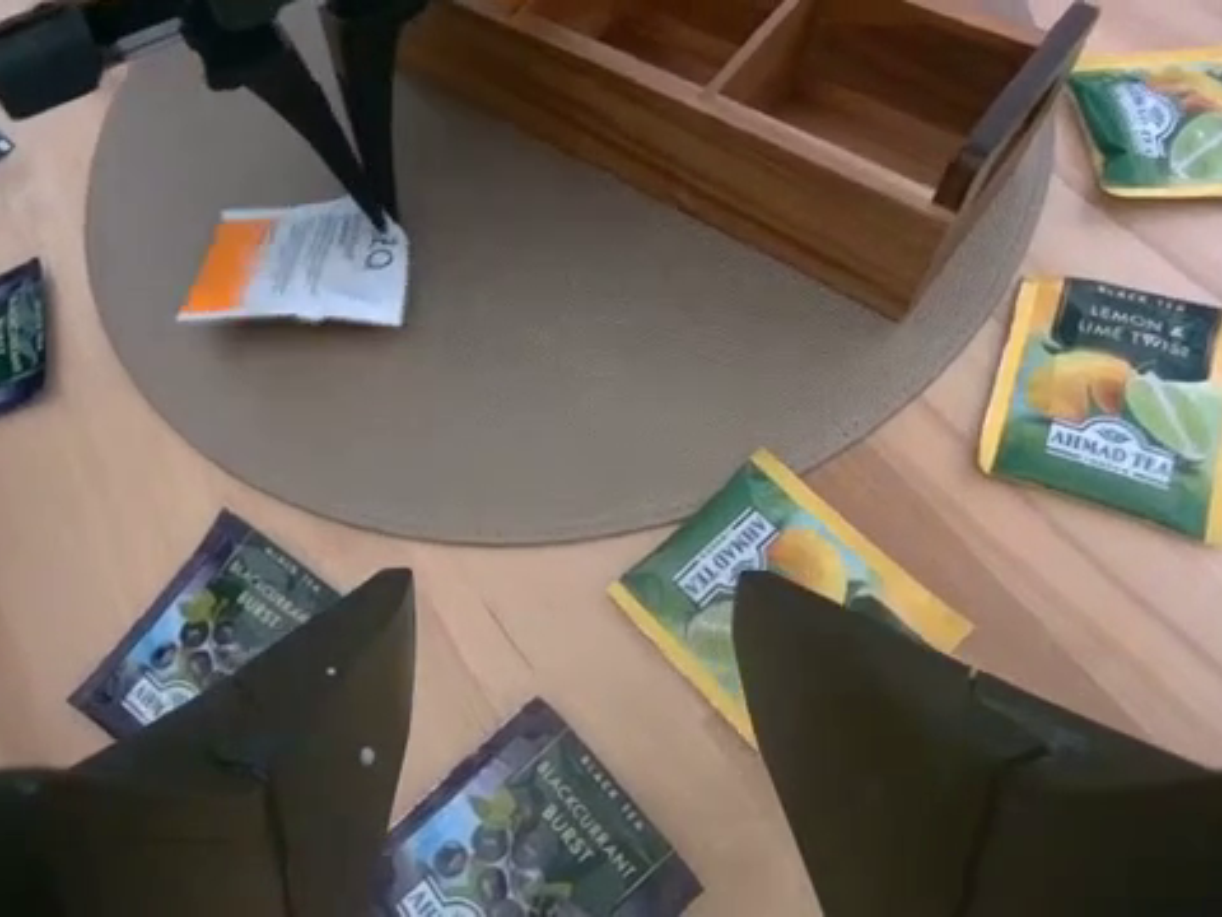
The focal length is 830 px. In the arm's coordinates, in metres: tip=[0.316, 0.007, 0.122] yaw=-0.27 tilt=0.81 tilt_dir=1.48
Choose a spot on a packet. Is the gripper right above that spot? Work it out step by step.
Packet: at (1116, 419)
Where the gripper would land: (633, 733)
Gap right in the picture ≈ 0.146 m
Gap up in the picture ≈ 0.085 m
Picture right, in the arm's axes = (cos(yaw), sin(yaw)) = (cos(-0.27), sin(-0.27)) = (0.964, -0.267)
Picture up, in the arm's axes = (-sin(yaw), cos(yaw)) = (0.267, 0.964)
Move = gap right * picture right + gap up * picture up = 0.146 * (0.964, -0.267) + 0.085 * (0.267, 0.964) = (0.163, 0.043) m
New position = tip + move = (0.316, 0.007) + (0.163, 0.043) = (0.479, 0.050) m
Distance to move = sqrt(0.163^2 + 0.043^2) = 0.169 m
Lined up (within 0.02 m)? 0.169 >= 0.02, so no
